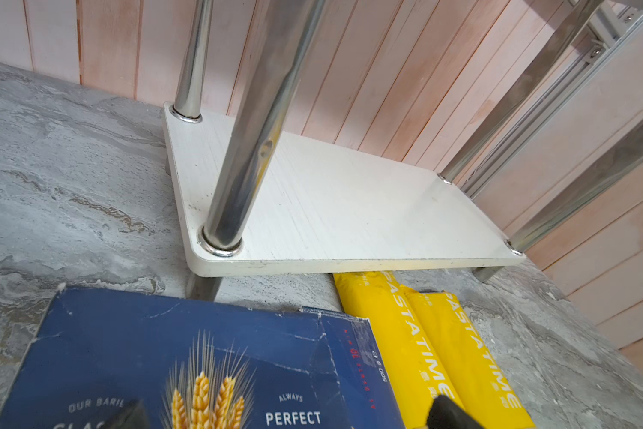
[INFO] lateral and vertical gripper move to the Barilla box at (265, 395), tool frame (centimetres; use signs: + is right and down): [-1.1, 2.9]
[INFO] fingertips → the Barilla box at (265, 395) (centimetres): 4.0
